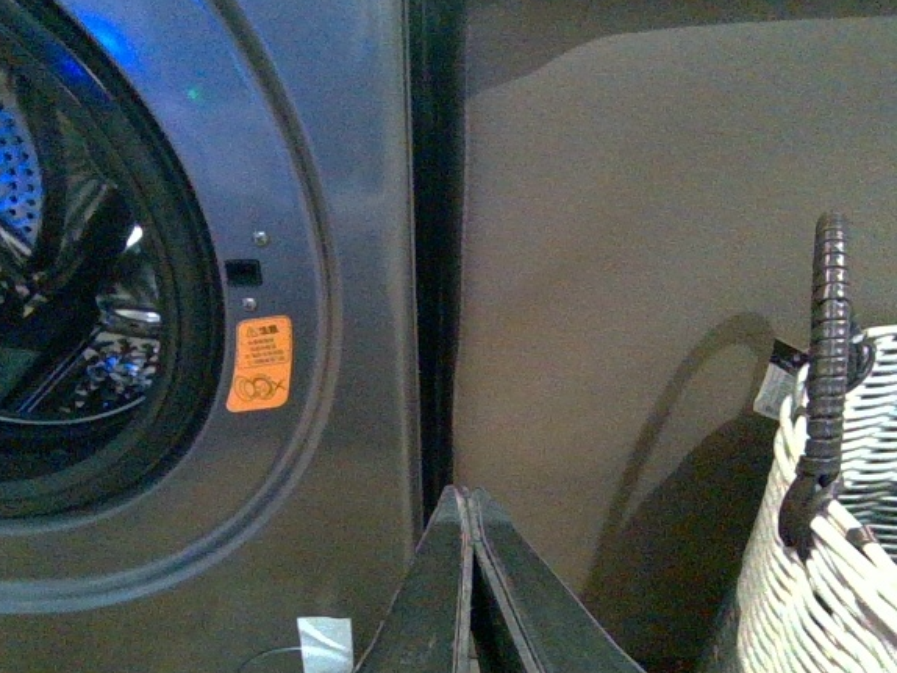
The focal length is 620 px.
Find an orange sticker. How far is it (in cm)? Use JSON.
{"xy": [263, 364], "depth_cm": 35.5}
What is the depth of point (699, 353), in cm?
36.6
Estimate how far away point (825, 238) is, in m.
0.24
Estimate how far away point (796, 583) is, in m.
0.24
